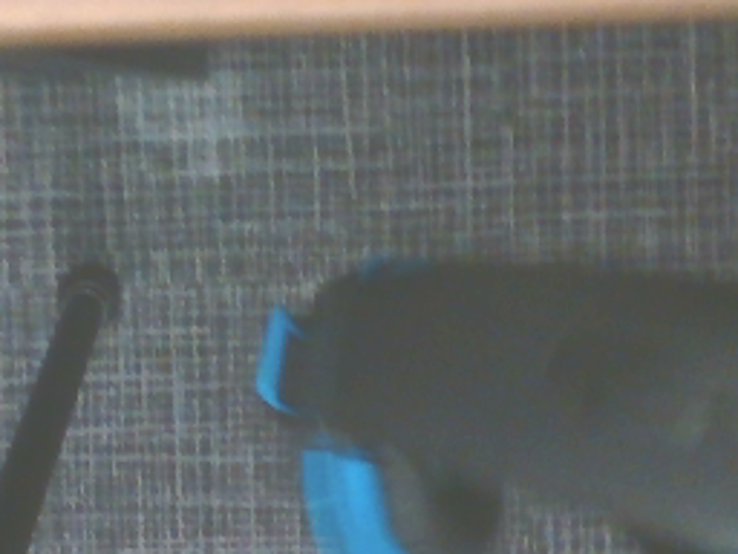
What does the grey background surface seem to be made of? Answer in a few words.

Woven fabric or carpet

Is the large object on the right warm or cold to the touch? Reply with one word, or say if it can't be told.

Unknown

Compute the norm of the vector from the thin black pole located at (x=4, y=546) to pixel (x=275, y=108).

29.1 cm.

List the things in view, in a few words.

Black pole, dark object with blue parts, tan edge, grey woven surface

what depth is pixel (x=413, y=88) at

84.4 cm.

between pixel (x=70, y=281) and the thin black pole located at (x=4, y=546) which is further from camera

Pixel (x=70, y=281).

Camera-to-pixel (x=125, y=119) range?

84.3 cm.

